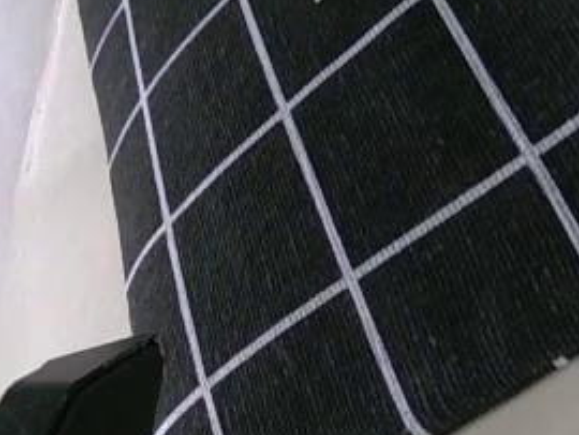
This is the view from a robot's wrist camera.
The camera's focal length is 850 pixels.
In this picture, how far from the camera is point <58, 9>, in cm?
28.9 cm
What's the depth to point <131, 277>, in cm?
17.7 cm
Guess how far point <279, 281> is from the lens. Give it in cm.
14.4 cm
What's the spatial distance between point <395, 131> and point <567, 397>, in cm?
5.3 cm
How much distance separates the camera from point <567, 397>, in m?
0.109 m
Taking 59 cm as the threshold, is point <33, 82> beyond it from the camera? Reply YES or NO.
NO
